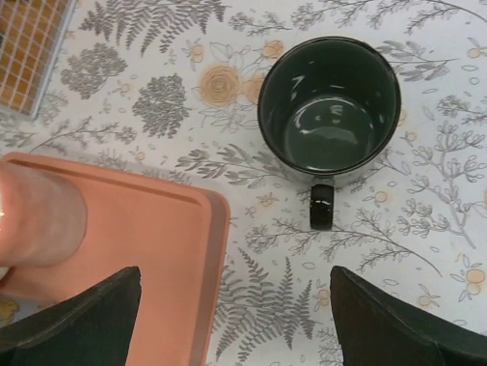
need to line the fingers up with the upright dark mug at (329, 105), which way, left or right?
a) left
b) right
b

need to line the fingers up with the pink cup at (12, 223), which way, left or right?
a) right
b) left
b

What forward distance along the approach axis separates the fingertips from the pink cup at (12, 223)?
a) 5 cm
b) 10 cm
b

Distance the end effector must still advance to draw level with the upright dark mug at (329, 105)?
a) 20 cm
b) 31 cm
a

